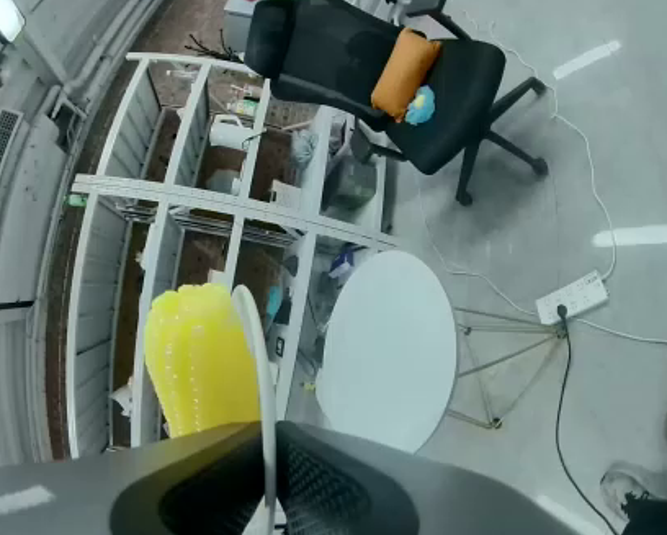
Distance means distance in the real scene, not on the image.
[request] Determine the distance from the spot at pixel (x=62, y=404) to the spot at pixel (x=111, y=305).
[reply] 1.10 meters
[request] The spot at pixel (x=250, y=172) and the spot at pixel (x=308, y=406): how much farther off is the second one?
[reply] 0.52 meters
[request] distance camera the spot at pixel (x=228, y=143)
[reply] 1.39 meters
[request] The spot at pixel (x=228, y=143) and the spot at pixel (x=250, y=172): distance?
[reply] 0.32 meters
[request] Given 2 meters, is the spot at pixel (x=128, y=143) nearer the camera than that? Yes or no?
[reply] Yes
[request] For this image, determine the depth of the spot at pixel (x=154, y=283).
[reply] 1.06 meters
